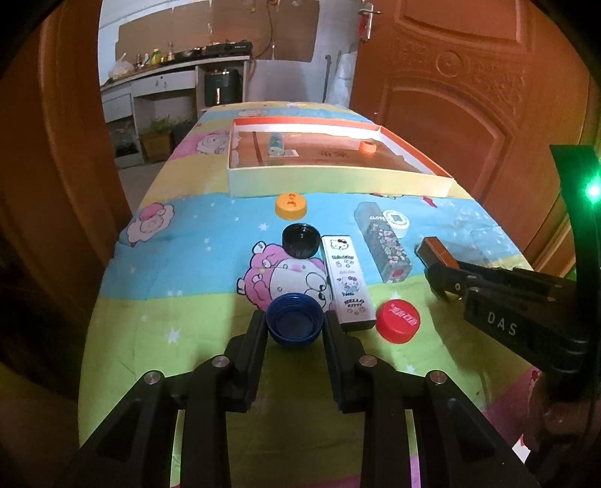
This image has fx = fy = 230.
Looking through the camera, the shallow tray at pixel [338, 182] is about 237 mm away.
In camera coordinates, the point at [347, 305] has a depth of 141 mm.
From the viewpoint of this photo, the blue cap at pixel [295, 319] is 122 mm away.
The red cap at pixel [397, 322] sits 132 mm from the camera.
